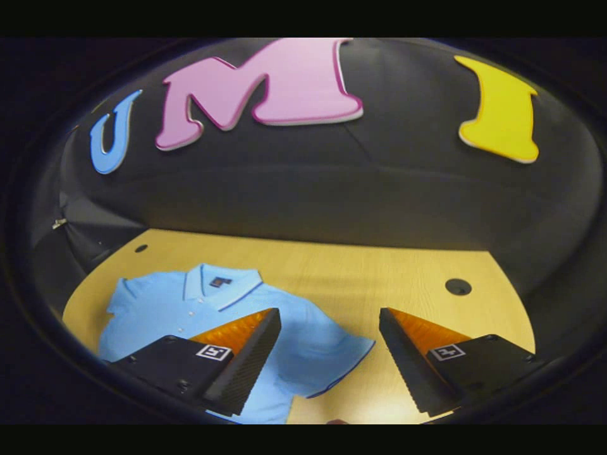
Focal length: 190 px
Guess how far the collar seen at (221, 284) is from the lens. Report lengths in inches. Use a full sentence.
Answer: In camera coordinates, the collar seen at (221, 284) has a depth of 13.3 inches.
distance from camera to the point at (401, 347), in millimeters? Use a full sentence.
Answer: The z-distance from the camera to the point at (401, 347) is 77 millimeters.
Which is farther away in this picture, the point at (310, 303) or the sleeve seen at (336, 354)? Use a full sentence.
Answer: For the point at (310, 303) versus the sleeve seen at (336, 354), the deeper object is the point at (310, 303).
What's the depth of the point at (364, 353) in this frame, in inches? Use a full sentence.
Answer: In this image, the depth of the point at (364, 353) is roughly 7.6 inches.
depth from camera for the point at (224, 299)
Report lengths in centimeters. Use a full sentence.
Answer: Measured from the camera, the point at (224, 299) is 30.1 centimeters away.
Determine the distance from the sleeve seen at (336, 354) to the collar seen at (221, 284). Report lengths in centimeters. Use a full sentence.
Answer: The segment joining the sleeve seen at (336, 354) and the collar seen at (221, 284) has a length of 25.6 centimeters.
